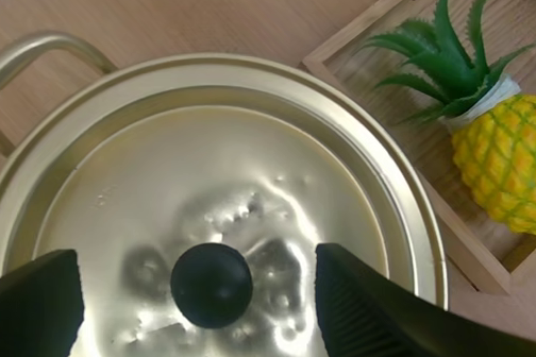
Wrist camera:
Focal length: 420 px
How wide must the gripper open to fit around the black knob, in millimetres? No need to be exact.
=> 24
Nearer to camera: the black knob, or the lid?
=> black knob
